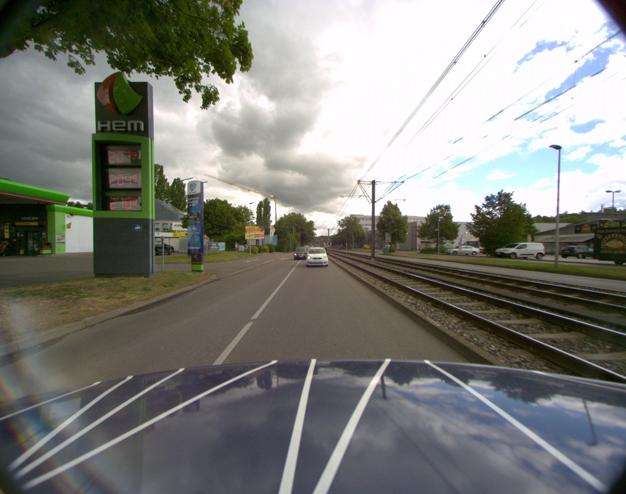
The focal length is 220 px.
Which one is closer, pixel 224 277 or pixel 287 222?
pixel 224 277

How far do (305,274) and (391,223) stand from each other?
38663 mm

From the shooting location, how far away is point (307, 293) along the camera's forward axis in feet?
25.7

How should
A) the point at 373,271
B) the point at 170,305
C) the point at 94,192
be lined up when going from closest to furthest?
the point at 170,305 < the point at 94,192 < the point at 373,271

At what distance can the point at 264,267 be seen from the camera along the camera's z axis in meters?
17.8

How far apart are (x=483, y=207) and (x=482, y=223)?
2.87 meters

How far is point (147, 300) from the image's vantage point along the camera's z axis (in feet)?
21.1

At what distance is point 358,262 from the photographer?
2056 centimetres

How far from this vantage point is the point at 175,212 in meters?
56.2

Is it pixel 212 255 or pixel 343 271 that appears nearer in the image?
pixel 343 271

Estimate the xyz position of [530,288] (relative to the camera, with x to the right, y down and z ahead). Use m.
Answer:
(7.90, 1.43, 8.04)

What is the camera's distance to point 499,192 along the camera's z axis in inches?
1054

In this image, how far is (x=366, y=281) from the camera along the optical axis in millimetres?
9597

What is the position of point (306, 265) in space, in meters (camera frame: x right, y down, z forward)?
(-0.67, 1.39, 18.91)

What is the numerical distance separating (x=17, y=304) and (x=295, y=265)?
14840 mm

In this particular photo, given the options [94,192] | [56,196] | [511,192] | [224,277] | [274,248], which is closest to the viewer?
[94,192]

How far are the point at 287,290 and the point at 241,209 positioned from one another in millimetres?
73175

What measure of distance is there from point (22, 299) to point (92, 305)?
1683mm

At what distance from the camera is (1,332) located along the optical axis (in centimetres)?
383

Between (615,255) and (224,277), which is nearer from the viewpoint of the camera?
(224,277)

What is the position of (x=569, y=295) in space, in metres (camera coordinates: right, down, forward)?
(7.94, 1.45, 6.84)

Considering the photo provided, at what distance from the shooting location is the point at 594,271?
13115mm

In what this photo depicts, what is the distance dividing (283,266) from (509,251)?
2462cm
